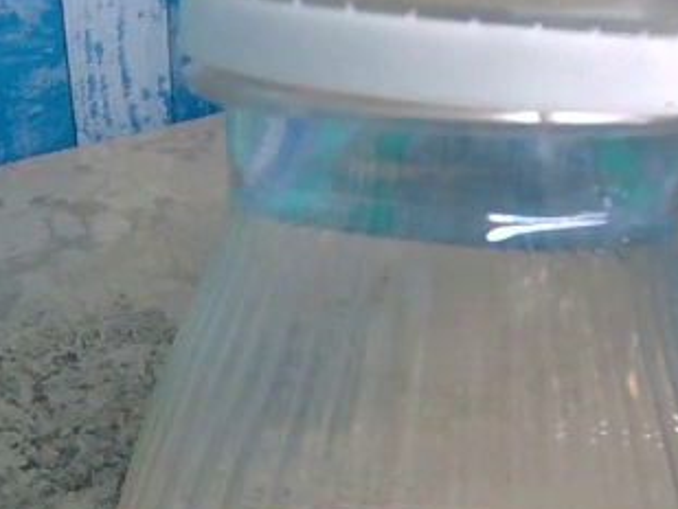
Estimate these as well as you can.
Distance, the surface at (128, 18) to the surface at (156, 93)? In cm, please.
6.3 centimetres
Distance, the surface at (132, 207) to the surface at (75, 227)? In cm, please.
4.4 centimetres
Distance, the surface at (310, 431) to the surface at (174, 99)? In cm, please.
68.1 centimetres
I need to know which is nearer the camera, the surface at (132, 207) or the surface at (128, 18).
The surface at (132, 207)
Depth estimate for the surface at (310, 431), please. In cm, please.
6.9 centimetres
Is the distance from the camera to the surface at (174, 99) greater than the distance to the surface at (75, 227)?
Yes
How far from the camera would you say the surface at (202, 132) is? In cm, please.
69.1 centimetres
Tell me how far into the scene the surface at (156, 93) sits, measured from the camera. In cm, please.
70.7 centimetres
